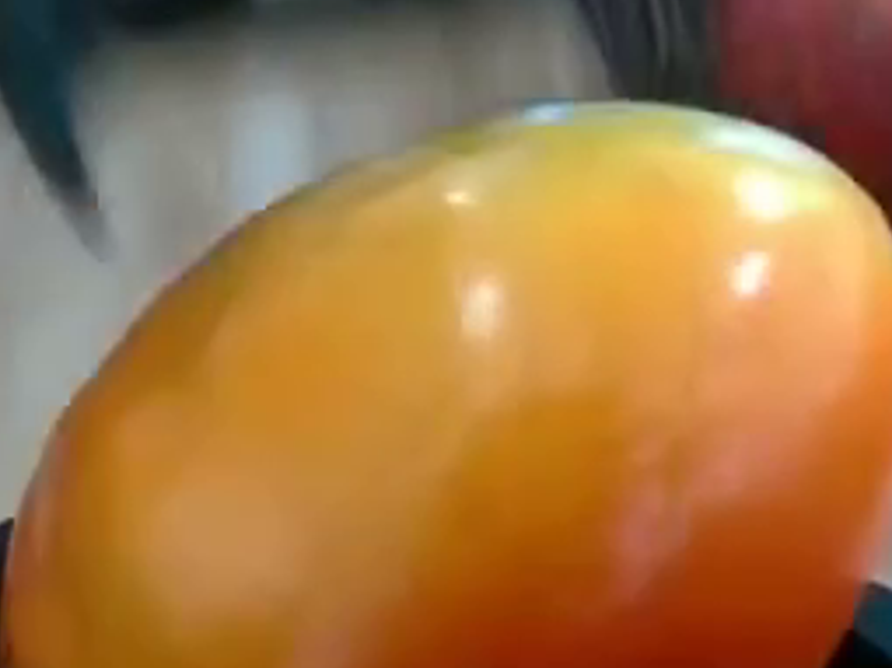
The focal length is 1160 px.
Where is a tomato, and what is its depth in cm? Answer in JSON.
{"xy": [459, 498], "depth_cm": 6.3}
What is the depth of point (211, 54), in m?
0.589
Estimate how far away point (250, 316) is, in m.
0.071
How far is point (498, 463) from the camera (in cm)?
6.3
